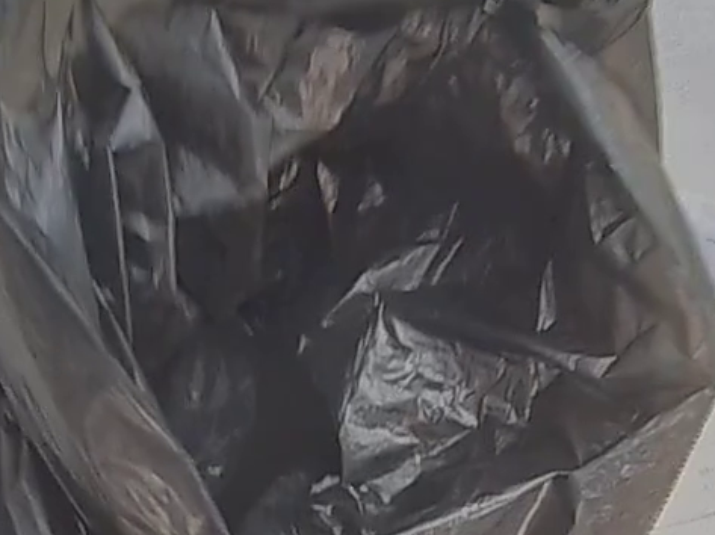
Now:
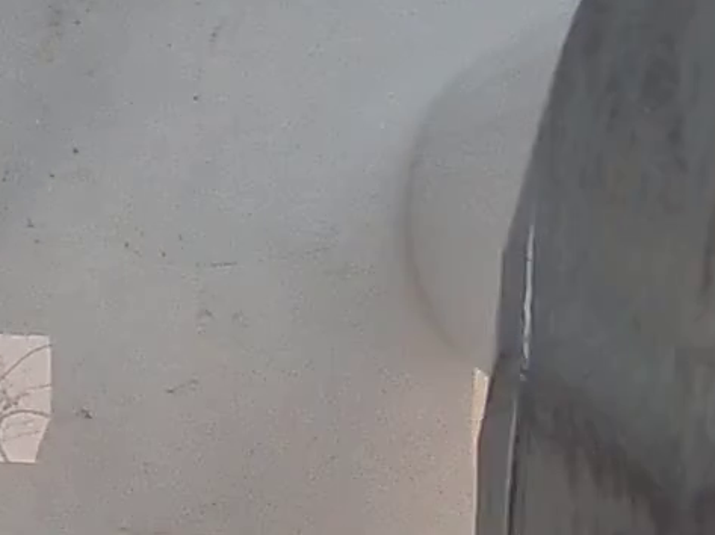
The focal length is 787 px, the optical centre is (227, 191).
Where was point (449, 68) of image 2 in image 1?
hidden
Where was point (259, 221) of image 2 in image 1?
out of view
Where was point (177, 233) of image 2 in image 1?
out of view
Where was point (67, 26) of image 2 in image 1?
out of view
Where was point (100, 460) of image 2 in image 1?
out of view
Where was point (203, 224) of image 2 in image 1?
out of view
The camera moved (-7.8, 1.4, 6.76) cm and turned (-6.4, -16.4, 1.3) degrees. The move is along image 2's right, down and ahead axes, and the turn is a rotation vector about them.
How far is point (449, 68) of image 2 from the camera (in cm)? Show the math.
Match in image 1: hidden, so can't triangulate
Depth: about 35.2 cm
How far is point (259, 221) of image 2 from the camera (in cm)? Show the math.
Match in image 1: out of view, so can't triangulate
Depth: about 35.1 cm
